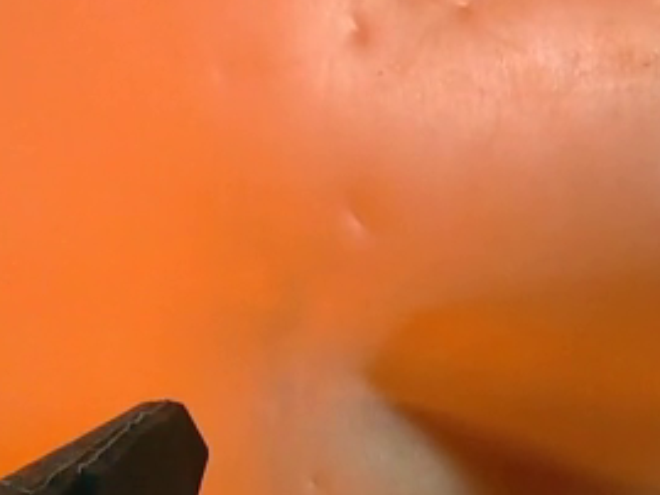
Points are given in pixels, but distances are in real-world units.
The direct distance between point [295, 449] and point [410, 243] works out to 4.3 cm.
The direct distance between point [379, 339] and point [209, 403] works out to 4.0 cm.
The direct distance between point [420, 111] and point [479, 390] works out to 4.4 cm.
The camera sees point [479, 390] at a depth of 14.6 cm.
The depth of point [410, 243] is 15.2 cm.
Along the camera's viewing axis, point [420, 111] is 15.0 cm out.
